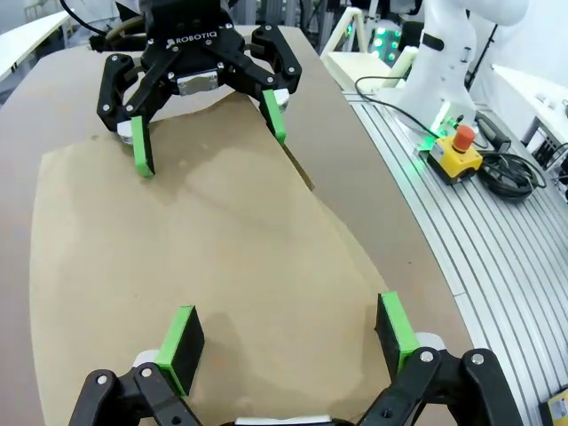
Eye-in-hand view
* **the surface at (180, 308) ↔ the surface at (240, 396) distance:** 2 in.
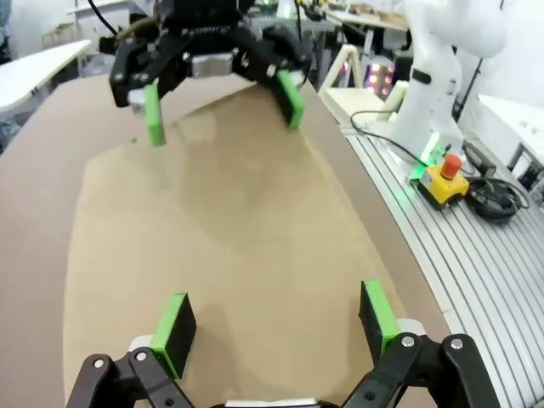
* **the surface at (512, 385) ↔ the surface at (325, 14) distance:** 93 in.
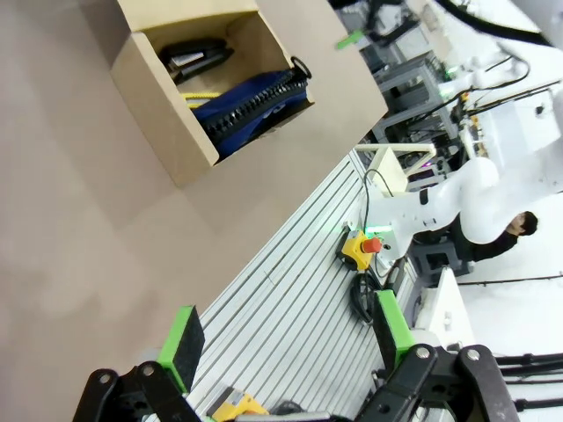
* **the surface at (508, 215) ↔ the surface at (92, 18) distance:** 34 in.
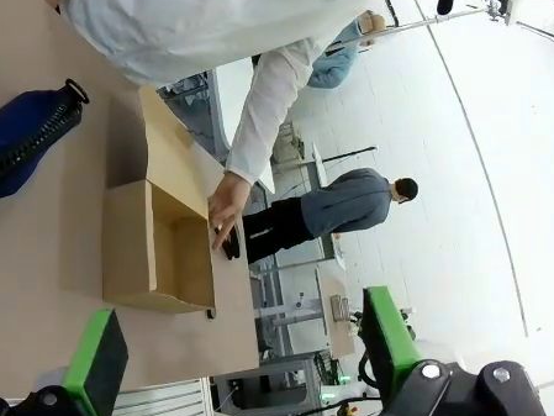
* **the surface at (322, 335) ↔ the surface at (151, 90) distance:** 129 in.
